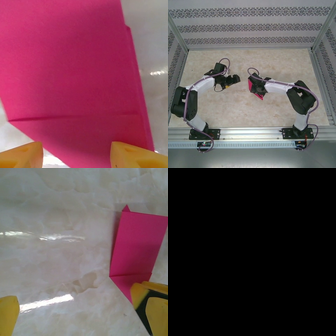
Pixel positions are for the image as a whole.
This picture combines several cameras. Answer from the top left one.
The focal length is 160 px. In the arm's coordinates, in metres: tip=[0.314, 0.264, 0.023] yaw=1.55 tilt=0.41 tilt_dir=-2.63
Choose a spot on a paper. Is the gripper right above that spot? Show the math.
Paper: at (68, 71)
Going straight down, the gripper lands at: (81, 140)
Error right in the picture ≈ -0.008 m
Error up in the picture ≈ 0.045 m
Picture right, in the arm's axes = (cos(yaw), sin(yaw)) = (cos(1.55), sin(1.55)) = (0.021, 1.000)
Picture up, in the arm's axes = (-sin(yaw), cos(yaw)) = (-1.000, 0.021)
Move = error right · picture right + error up · picture up = -0.008 · (0.021, 1.000) + 0.045 · (-1.000, 0.021) = (-0.045, -0.007) m
New position = tip + move = (0.314, 0.264) + (-0.045, -0.007) = (0.269, 0.257) m
Distance to move = √((-0.045)² + (-0.007)²) = 0.046 m
Lined up (within 0.02 m)? 0.046 ≥ 0.02, so no
